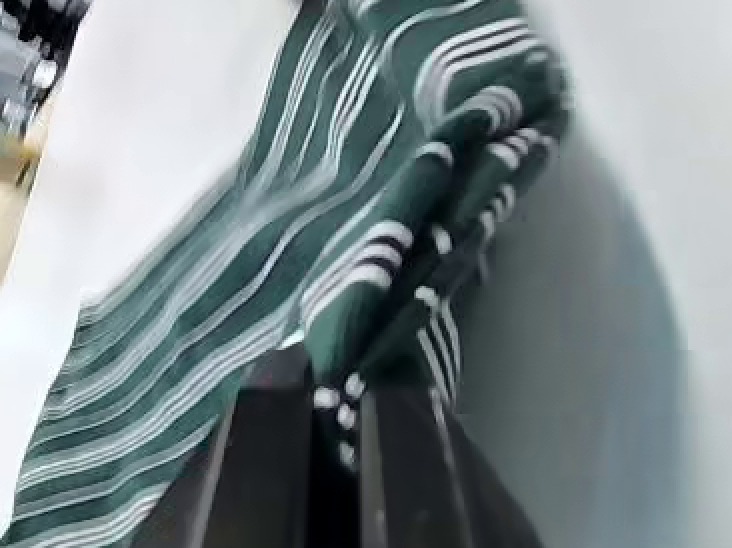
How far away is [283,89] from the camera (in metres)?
0.25

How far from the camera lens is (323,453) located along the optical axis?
2.87 inches

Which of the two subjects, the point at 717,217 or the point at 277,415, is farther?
the point at 717,217

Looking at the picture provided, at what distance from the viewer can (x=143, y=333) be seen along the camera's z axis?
0.27 m

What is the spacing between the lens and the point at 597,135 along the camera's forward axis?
0.16 metres

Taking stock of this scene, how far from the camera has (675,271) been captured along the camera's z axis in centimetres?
13.1

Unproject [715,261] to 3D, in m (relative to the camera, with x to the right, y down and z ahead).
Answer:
(0.069, -0.002, 0.127)

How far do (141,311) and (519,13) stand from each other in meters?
0.22

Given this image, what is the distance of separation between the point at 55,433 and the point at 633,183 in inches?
10.44

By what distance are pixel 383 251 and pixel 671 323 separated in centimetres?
7.1

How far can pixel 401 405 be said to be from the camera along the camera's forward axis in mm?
73

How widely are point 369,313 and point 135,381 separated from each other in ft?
0.64

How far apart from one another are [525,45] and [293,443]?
9.5 cm

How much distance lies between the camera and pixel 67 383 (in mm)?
291

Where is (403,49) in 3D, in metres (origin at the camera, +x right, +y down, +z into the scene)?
(0.009, -0.055, 0.152)

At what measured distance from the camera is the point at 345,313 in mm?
84

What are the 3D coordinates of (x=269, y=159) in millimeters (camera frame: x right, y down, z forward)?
(-40, -47, 246)

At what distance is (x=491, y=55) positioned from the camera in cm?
12.8
